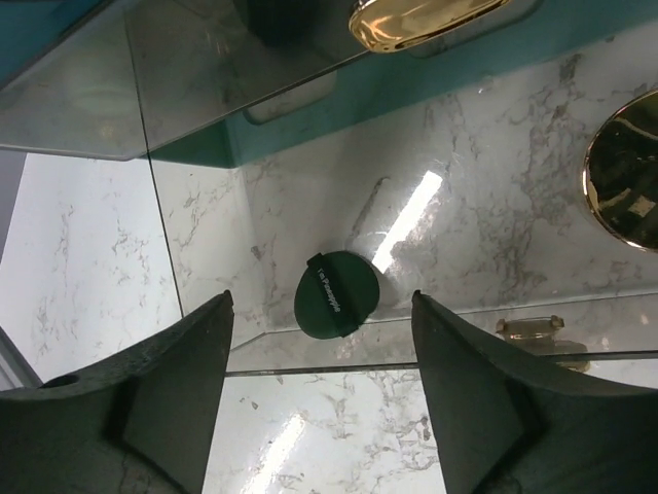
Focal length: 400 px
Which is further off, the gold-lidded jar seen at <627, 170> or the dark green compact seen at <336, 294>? dark green compact
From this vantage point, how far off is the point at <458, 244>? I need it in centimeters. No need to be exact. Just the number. 21
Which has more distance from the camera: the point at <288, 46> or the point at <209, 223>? point at <209, 223>
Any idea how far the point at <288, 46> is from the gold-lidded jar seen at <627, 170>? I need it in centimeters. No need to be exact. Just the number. 12
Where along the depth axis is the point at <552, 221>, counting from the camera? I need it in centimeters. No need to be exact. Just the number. 19
